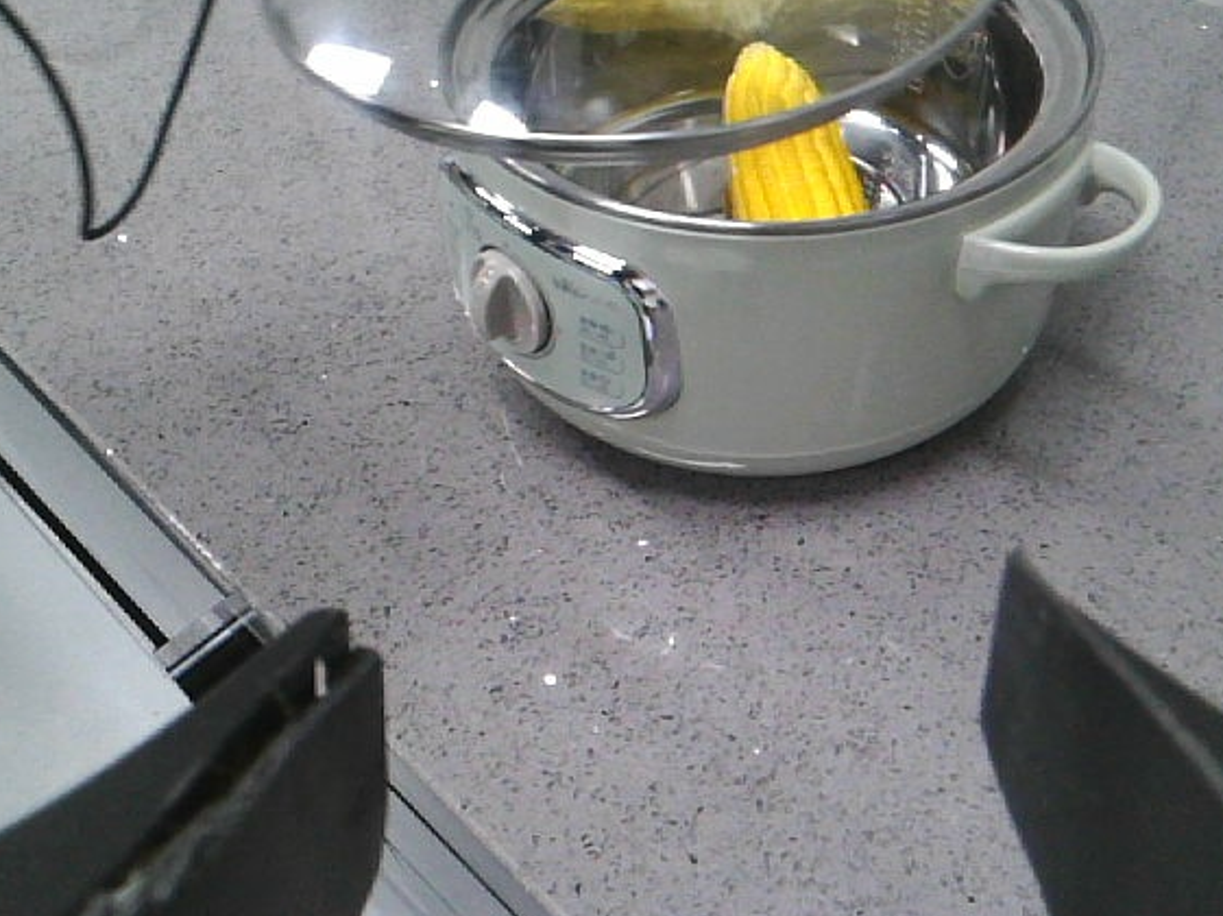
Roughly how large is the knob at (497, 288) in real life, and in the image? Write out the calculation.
True size ≈ 3.8 cm
Edge pixels: (480, 254), (529, 352)
Size in pixels = √((529 - 480)² + (352 - 254)²) = 110 px
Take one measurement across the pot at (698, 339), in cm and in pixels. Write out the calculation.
True size ≈ 22.1 cm
Edge pixels: (508, 364), (1111, 146)
Size in pixels = √((1111 - 508)² + (364 - 146)²) = 641 px
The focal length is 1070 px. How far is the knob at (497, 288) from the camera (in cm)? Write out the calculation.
Depth = focal length · true size / size in pixels = 1070 · 3.8 / 110 = 37.0 cm
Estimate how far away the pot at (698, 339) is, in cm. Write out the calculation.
Depth = focal length · true size / size in pixels = 1070 · 22.1 / 641 = 36.9 cm
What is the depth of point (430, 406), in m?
0.458
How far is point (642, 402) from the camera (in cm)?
36.9
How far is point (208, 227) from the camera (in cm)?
54.9
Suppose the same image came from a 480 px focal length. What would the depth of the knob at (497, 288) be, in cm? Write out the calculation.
Depth = focal length · true size / size in pixels = 480 · 3.8 / 110 = 16.6 cm
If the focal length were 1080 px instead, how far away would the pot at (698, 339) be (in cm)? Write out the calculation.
Depth = focal length · true size / size in pixels = 1080 · 22.1 / 641 = 37.2 cm
